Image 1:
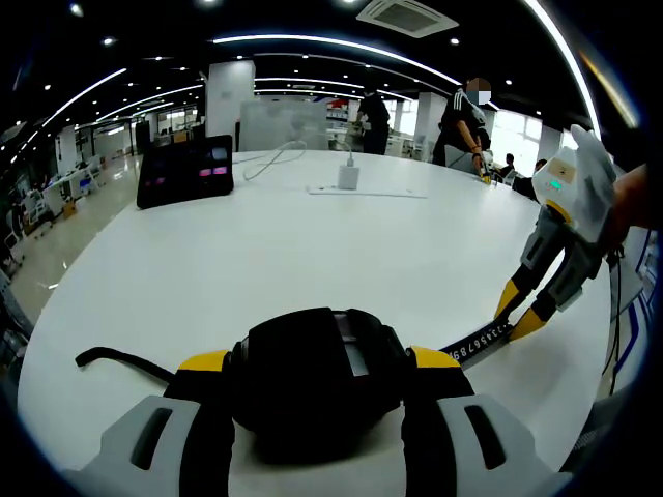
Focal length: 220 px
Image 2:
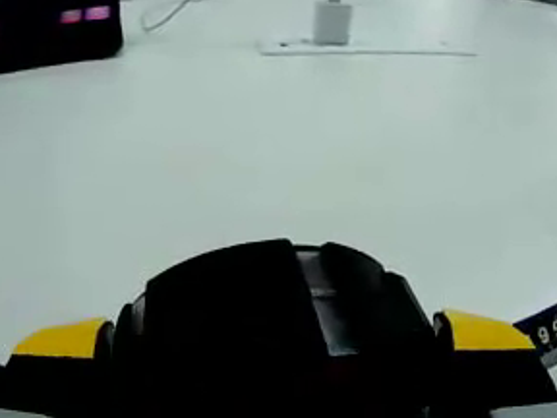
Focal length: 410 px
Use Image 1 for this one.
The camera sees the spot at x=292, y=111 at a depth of 95.7cm.
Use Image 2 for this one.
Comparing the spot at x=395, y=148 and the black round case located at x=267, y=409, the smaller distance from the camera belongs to the black round case located at x=267, y=409.
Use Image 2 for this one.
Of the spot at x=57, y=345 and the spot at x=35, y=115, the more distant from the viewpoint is the spot at x=35, y=115.
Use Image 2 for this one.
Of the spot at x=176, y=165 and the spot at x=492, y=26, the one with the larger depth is the spot at x=492, y=26.
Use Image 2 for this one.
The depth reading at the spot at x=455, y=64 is 45.3cm.
